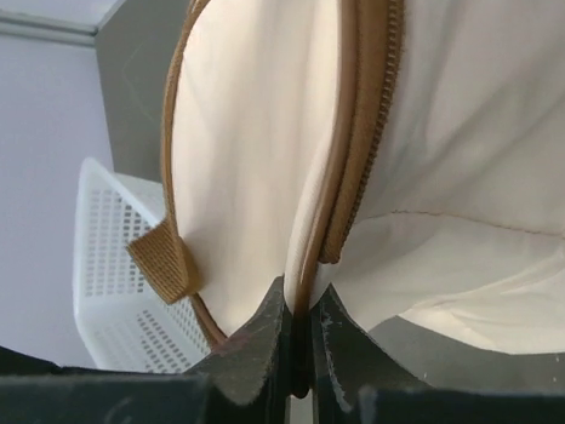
Q: Quick one: the spot at pixel (383, 281) nearer the lens than the spot at pixel (1, 303)? Write 1 for yes and 0 for no.
A: 1
Q: Find the depth of the spot at pixel (243, 161). Give it in inches. Number only.
A: 6.5
Q: The spot at pixel (363, 269) and the spot at pixel (381, 44): which is further from the camera?
A: spot at pixel (363, 269)
Q: Given 34 in, is the spot at pixel (78, 216) nearer the camera than that? Write 1 for yes and 0 for no.
A: 1
Q: Along the viewing direction, how far away is the spot at pixel (232, 231) (inches)? Number only.
A: 6.8
Q: Checking: how far is the spot at pixel (78, 216) from the spot at pixel (383, 281) (inches)? Number only.
A: 21.8
Q: Quick check: how far is the spot at pixel (363, 269) from the spot at pixel (1, 303) (inches)? Number only.
A: 28.7
